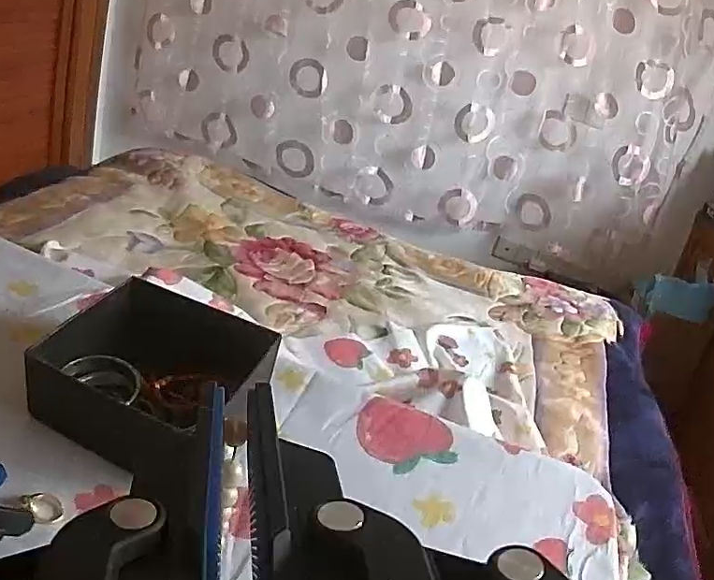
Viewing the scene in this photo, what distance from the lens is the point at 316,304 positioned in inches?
44.05

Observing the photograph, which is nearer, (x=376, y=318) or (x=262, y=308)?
(x=262, y=308)

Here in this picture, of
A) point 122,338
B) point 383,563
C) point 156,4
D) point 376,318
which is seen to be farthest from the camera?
point 156,4

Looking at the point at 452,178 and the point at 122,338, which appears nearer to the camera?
the point at 122,338

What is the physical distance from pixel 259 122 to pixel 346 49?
0.452 m

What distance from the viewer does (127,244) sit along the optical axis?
1072mm

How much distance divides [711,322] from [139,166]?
181.3 centimetres

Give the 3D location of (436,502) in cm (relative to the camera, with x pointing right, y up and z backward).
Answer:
(5.9, -14.5, -37.8)

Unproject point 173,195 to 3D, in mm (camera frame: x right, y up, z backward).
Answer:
(-431, 226, -1306)

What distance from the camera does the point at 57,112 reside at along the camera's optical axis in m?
1.268

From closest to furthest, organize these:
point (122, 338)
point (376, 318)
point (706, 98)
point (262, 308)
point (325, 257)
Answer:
point (122, 338) < point (262, 308) < point (376, 318) < point (325, 257) < point (706, 98)

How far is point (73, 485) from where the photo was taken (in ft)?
0.991

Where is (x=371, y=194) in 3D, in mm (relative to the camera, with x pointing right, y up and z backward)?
(58, 365, -2201)

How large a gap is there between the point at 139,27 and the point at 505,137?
1511 mm

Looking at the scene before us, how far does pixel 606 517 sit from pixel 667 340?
1.507 meters

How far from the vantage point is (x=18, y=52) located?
3.418 feet

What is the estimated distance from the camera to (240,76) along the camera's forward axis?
2.092 metres

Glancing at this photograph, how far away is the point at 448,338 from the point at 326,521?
1062mm

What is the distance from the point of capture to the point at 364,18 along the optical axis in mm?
1922

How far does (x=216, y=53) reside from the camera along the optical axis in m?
2.065

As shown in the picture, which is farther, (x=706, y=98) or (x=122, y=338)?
(x=706, y=98)

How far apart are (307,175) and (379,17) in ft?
2.213

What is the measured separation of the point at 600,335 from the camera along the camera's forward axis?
4.073ft
